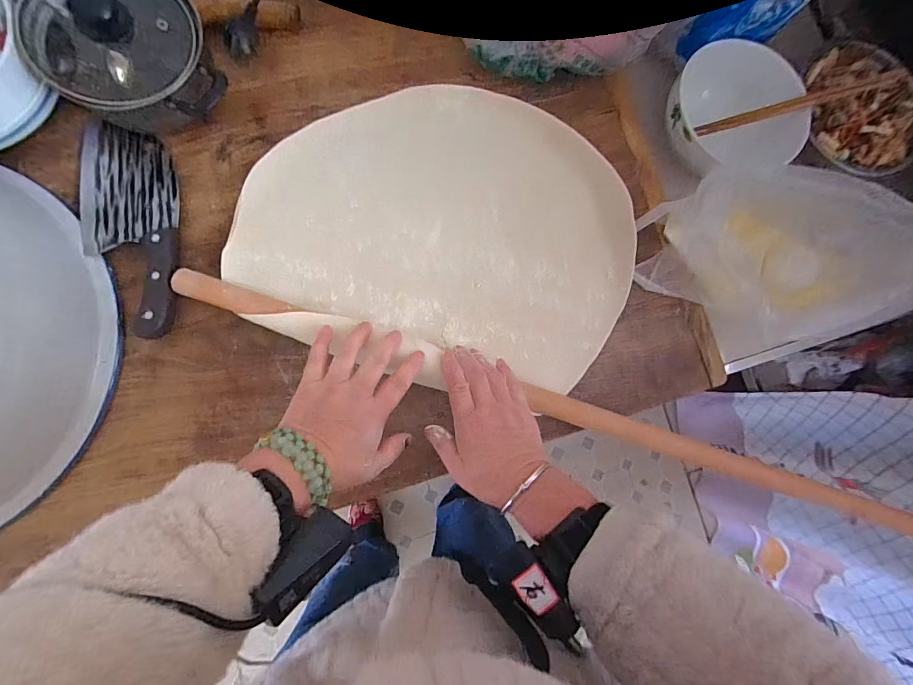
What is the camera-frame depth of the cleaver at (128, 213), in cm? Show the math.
Edges: (133, 131), (133, 333)
True span across the line of sight ≈ 20.6 cm
Span in pixels = 333 - 131 = 202 px
Focal length ≈ 400 px
Distance = focal length · true span / span in pixels = 400 · 20.6 / 202 = 40.8 cm
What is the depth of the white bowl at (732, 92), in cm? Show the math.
Edges: (664, 114), (811, 114)
True span across the line of sight ≈ 17.5 cm
Span in pixels = 811 - 664 = 147 px
Distance = focal length · true span / span in pixels = 400 · 17.5 / 147 = 47.6 cm
